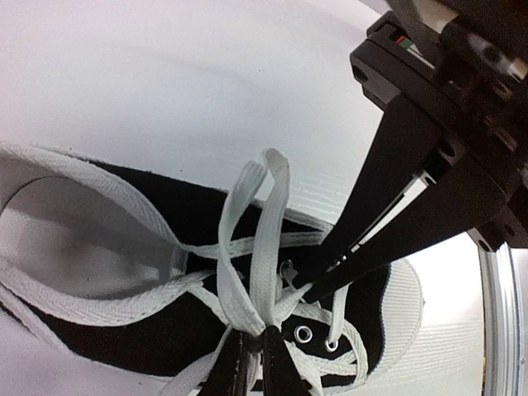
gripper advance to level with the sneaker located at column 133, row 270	0.8 in
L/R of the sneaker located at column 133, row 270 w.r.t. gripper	Left
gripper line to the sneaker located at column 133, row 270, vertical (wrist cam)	Up by 0.6 in
